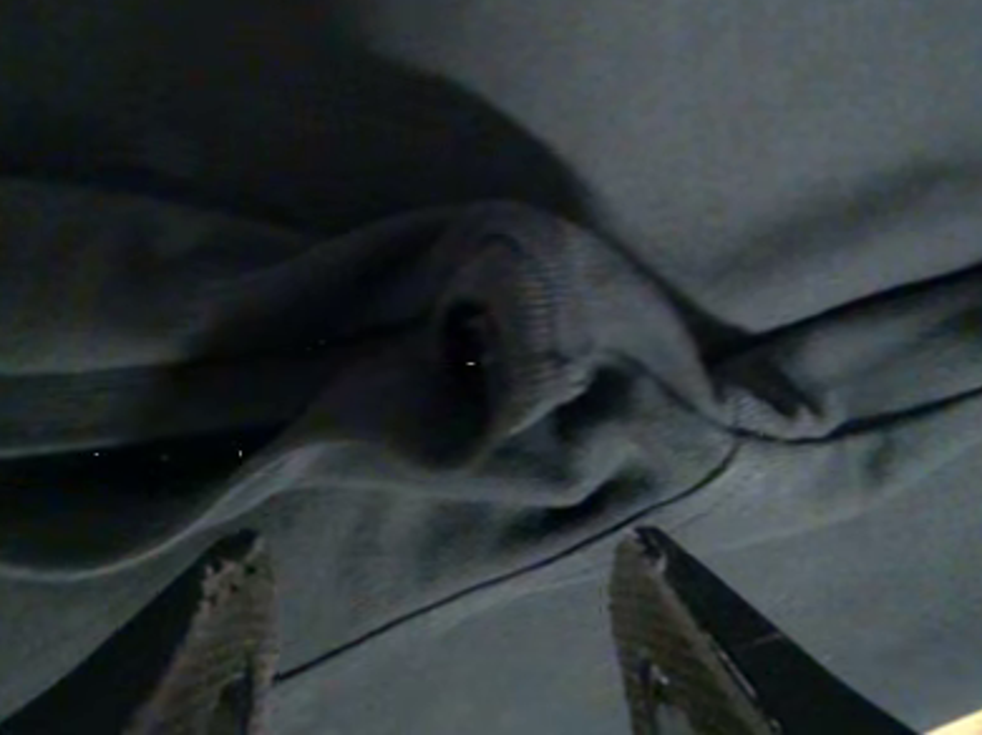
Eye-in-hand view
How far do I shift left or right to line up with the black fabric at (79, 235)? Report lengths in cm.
6.1 cm to the left
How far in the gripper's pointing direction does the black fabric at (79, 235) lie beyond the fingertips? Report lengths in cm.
about 5.5 cm
